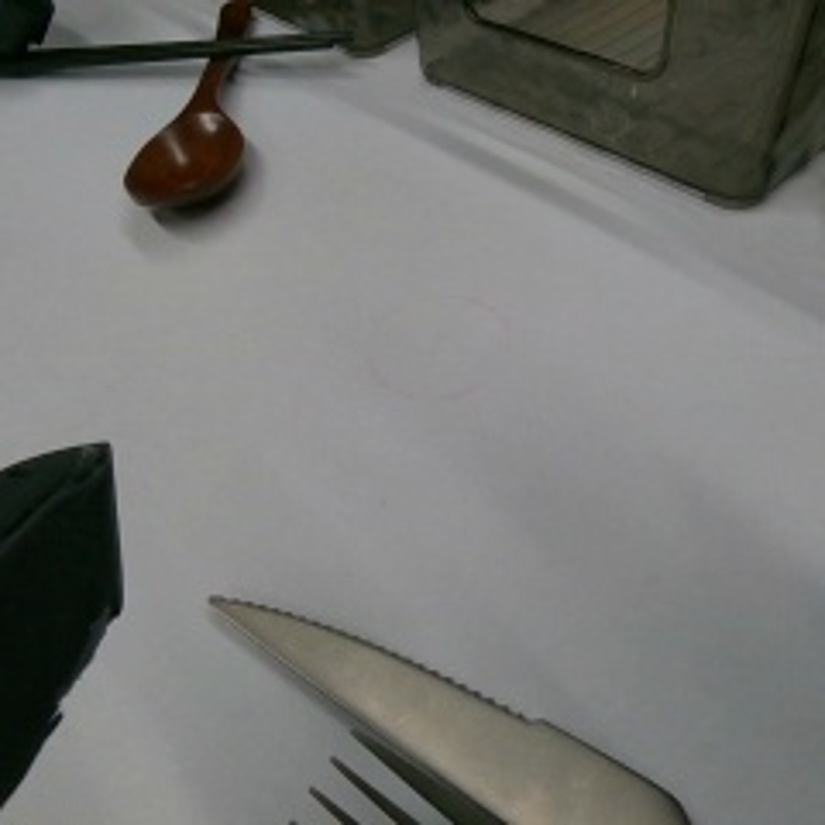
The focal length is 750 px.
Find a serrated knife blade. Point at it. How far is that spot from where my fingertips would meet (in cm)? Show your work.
Where the fingertips would meet: at (456, 455), depth ≈ 11.2 cm
Serrated knife blade: at (534, 775), depth ≈ 13.1 cm
Forward = object depth − fingertip depth = 13.1 − 11.2 = 1.9 cm
Right of the fingertips ≈ 1.5 cm
Down from the fingertips ≈ 5.7 cm
Straight-line distance = √(forward² + right² + down²) = √(1.9² + 1.5² + 5.7²) = 6.2 cm
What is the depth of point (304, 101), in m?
0.30
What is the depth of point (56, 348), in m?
0.22
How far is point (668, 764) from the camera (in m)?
0.13
